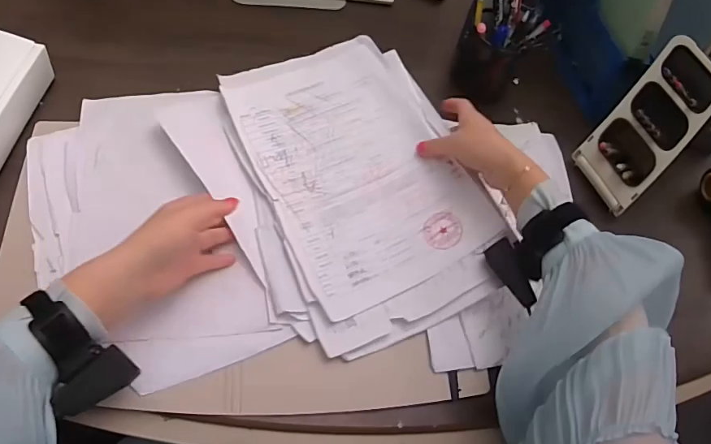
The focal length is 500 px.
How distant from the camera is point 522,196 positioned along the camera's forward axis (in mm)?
459

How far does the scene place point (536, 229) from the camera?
0.441m

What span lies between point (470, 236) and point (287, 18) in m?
0.397

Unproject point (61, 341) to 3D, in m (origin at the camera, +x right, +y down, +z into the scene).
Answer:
(-0.204, 0.096, 0.310)

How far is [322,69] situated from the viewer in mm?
587

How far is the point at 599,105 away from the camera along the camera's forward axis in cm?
66.6

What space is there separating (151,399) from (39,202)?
238 mm

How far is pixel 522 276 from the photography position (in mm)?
448

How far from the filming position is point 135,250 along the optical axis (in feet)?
1.157

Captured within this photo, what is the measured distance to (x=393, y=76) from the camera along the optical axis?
588mm

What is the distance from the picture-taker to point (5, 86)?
42.7 centimetres

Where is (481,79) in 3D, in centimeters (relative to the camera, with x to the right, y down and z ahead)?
(17.1, -17.6, 62.2)

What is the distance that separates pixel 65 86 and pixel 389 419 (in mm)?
521

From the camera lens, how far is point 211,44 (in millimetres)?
595

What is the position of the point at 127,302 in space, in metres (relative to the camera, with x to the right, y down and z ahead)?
(-0.170, 0.068, 0.354)
